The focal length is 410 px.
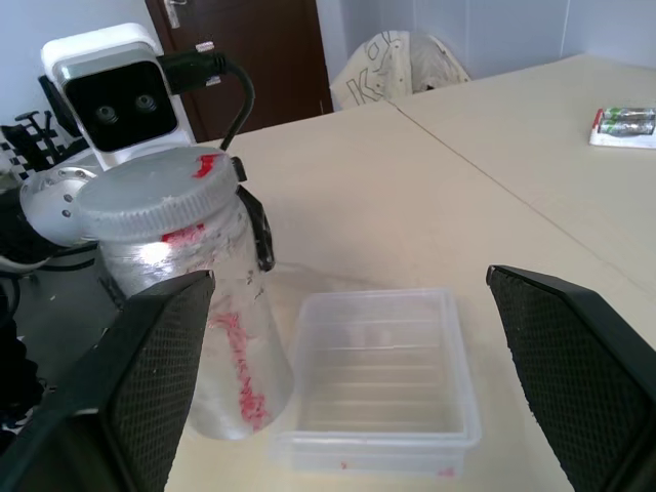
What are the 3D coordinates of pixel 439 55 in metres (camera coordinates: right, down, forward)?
(0.343, -0.565, 1.195)

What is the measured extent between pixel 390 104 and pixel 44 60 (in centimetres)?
62.7

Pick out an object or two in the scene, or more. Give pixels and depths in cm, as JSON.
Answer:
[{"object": "box", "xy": [380, 379], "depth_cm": 25.3}]

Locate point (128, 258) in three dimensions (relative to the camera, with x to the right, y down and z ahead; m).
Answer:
(-0.060, 0.004, 0.123)

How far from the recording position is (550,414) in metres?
0.075

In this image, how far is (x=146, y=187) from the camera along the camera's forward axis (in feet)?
0.411

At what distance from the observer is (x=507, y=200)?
1.303ft

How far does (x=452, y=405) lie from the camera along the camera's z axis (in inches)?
9.03

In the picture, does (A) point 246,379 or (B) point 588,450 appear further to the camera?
(A) point 246,379

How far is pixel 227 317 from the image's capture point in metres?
0.145

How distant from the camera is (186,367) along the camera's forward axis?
3.19 inches

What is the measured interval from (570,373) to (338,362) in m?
0.209

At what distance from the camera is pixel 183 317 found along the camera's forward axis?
0.081 meters

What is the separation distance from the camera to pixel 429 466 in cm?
20.3

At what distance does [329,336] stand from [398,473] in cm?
10.5

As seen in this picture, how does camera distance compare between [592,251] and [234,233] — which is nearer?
[234,233]

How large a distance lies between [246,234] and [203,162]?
0.093ft

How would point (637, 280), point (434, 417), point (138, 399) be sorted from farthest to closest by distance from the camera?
1. point (637, 280)
2. point (434, 417)
3. point (138, 399)
